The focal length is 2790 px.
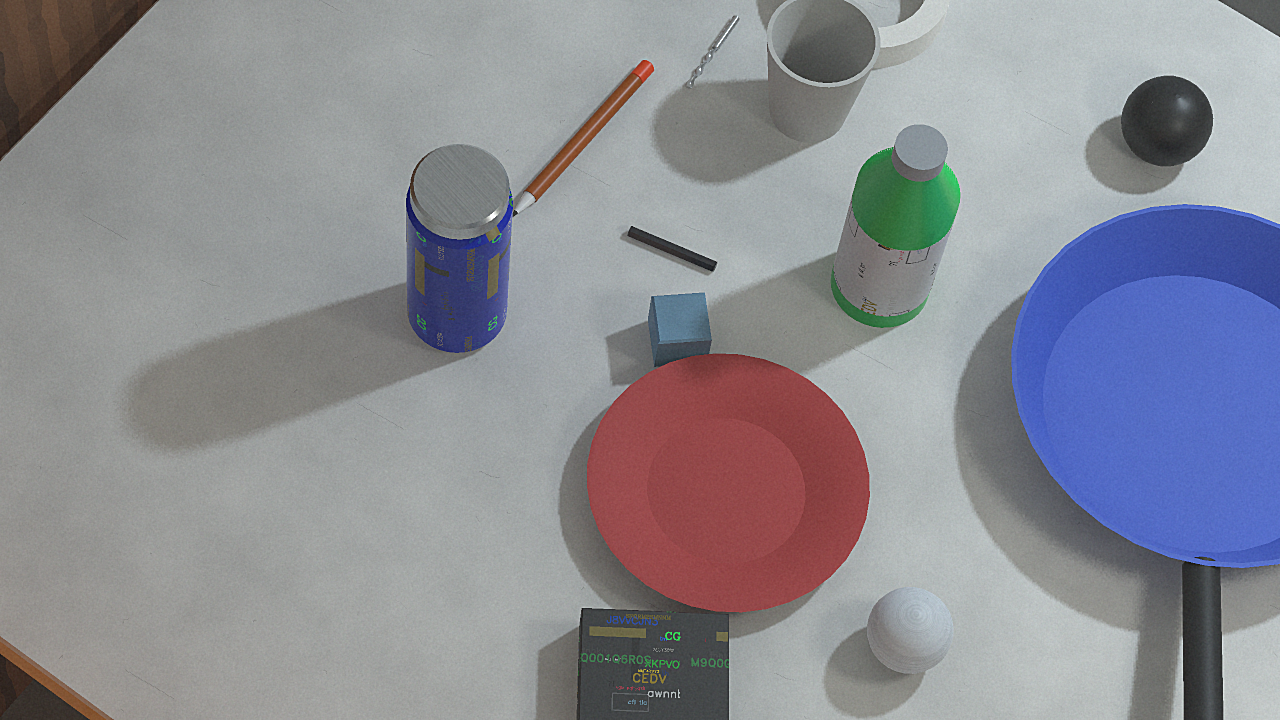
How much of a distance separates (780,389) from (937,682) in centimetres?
19.8

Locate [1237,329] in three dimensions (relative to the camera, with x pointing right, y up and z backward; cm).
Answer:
(36.6, 1.9, -170.9)

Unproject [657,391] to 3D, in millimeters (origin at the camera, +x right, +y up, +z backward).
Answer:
(10, -19, -1650)

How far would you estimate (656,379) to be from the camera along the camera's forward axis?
65.01 inches

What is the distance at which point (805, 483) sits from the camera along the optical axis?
1.64 meters

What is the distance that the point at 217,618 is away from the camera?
5.189 ft

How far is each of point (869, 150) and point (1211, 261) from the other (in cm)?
22.3

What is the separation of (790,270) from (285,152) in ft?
1.05

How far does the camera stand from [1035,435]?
1.63m

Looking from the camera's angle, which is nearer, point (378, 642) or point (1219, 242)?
point (378, 642)

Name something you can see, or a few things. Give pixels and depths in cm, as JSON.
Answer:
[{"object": "cup", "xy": [820, 56], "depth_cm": 175.3}, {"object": "jar", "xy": [458, 247], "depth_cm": 155.1}]

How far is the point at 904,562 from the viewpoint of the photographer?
5.338ft

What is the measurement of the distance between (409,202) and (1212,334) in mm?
506

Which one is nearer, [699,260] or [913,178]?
[913,178]

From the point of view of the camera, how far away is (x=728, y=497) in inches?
64.32

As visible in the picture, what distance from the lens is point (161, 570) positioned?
1.59 meters

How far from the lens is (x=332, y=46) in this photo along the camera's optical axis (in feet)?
5.78
